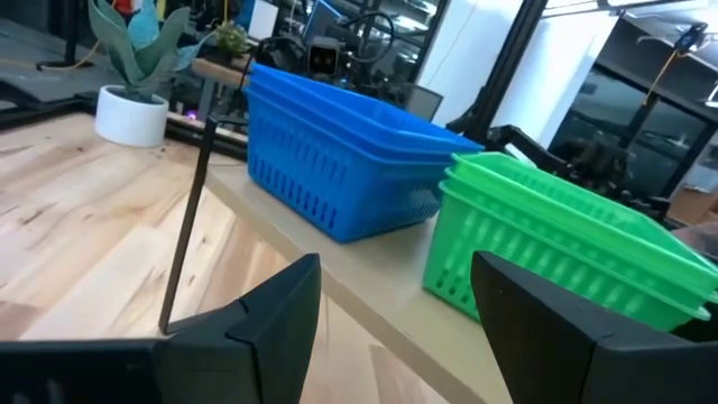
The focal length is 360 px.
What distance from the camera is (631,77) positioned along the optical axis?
5.408m

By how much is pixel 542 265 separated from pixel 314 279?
0.369ft

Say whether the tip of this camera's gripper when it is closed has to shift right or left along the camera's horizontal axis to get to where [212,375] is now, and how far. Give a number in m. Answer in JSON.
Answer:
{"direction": "left", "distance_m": 0.030}

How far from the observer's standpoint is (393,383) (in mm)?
327

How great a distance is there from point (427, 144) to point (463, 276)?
82 millimetres

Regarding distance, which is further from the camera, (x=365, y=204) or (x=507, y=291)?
(x=365, y=204)

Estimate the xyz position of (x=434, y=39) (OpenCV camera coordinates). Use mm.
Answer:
(903, -2077, 4539)

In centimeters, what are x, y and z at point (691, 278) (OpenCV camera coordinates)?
(12.3, 2.7, 13.4)

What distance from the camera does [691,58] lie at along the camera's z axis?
199.39 inches

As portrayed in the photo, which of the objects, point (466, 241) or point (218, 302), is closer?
point (466, 241)

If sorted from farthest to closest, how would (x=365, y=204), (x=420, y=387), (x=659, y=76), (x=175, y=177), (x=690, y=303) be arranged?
1. (x=659, y=76)
2. (x=175, y=177)
3. (x=420, y=387)
4. (x=365, y=204)
5. (x=690, y=303)

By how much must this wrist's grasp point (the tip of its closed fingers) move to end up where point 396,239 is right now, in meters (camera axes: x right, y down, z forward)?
(0.012, 0.003, 0.132)

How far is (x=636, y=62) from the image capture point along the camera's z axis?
5372 millimetres

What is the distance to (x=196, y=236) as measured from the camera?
0.424m

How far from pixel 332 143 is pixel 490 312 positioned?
134 millimetres

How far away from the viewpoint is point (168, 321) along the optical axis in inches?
11.72

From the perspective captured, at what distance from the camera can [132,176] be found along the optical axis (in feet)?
1.636

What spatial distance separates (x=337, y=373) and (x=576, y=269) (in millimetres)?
229

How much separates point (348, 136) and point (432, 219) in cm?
14.5

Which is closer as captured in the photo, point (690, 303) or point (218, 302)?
point (690, 303)

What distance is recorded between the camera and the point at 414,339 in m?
0.153

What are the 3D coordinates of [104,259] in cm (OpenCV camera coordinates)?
(-24.0, 5.1, 33.6)

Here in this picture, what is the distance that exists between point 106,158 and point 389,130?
508 mm

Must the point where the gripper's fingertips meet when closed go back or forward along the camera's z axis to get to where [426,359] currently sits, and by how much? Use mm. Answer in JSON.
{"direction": "forward", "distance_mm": 38}

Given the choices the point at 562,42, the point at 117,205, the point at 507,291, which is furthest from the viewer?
the point at 562,42

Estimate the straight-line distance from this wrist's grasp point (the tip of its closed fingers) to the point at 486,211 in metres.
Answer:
0.071

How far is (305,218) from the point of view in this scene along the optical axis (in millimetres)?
219
